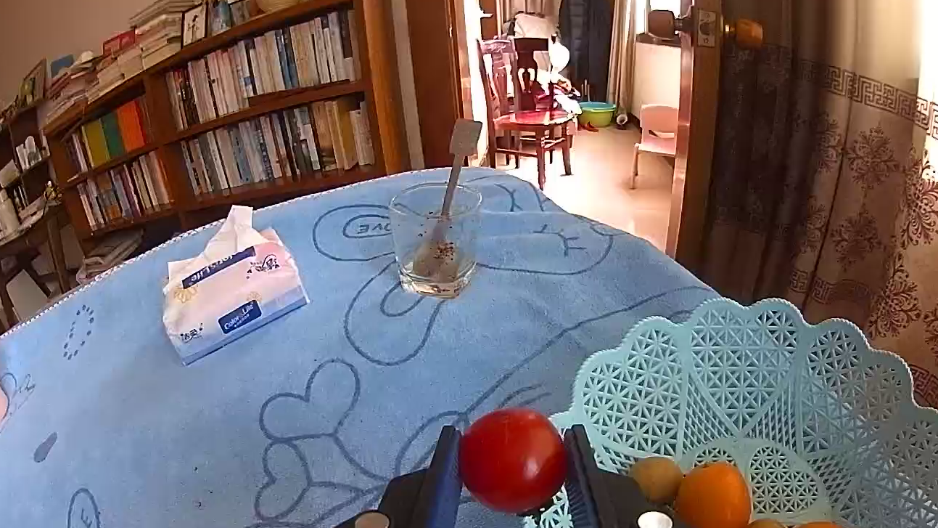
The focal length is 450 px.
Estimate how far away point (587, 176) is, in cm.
280.2
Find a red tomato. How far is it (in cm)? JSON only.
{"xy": [511, 453], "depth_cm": 10.8}
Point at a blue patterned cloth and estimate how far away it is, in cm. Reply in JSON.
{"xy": [318, 384], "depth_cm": 27.9}
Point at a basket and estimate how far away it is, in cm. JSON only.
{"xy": [817, 417], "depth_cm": 20.5}
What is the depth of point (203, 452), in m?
0.233
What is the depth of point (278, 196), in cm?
121.1
